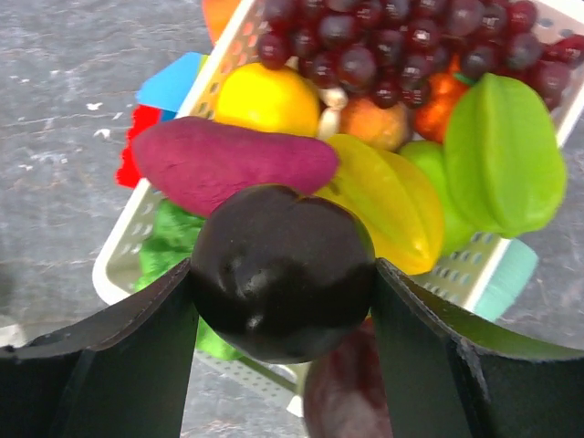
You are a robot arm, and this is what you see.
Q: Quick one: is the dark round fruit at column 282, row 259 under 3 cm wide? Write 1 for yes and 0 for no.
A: 0
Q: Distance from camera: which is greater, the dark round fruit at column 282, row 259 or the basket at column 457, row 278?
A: the basket
